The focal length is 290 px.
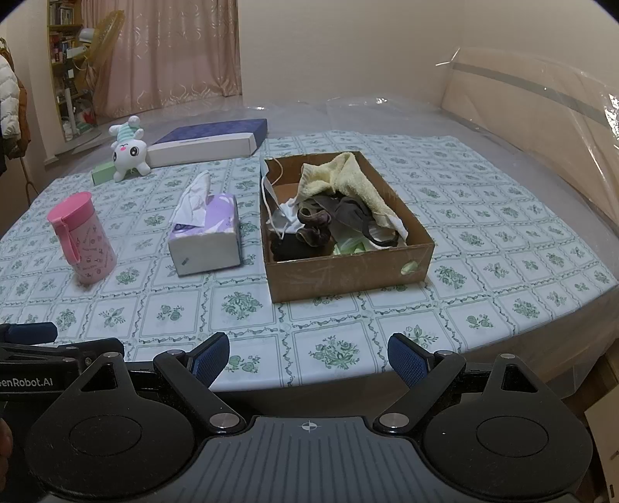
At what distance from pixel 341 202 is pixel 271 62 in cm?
132.5

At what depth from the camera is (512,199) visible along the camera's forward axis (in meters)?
0.60

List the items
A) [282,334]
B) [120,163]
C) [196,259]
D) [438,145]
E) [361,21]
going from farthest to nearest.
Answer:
1. [361,21]
2. [438,145]
3. [120,163]
4. [196,259]
5. [282,334]

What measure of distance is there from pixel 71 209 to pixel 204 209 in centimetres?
22.4

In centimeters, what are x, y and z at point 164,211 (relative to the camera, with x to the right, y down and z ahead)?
(-31.0, -11.9, 55.5)

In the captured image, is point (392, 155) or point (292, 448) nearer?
point (292, 448)

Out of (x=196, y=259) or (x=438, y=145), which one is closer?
(x=196, y=259)

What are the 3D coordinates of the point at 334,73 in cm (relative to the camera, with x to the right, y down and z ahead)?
(13.8, -106.6, 133.2)

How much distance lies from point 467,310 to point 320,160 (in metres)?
0.42

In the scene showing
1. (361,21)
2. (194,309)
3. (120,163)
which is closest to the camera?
(194,309)

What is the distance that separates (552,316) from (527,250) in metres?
0.17

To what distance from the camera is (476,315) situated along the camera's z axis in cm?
34.1

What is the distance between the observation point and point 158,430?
0.173ft

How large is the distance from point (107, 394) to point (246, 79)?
5.404 feet

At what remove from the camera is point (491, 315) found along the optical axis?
1.116ft

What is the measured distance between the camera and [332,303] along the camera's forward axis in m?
0.36

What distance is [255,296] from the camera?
37.0 cm

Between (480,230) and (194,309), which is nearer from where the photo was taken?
(194,309)

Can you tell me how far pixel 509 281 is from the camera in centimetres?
38.8

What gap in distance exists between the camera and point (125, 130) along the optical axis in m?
0.66

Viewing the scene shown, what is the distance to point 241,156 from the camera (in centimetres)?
74.6

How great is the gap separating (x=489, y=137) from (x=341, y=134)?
0.76 m

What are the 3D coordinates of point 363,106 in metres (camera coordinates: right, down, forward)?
(0.275, -0.815, 1.293)
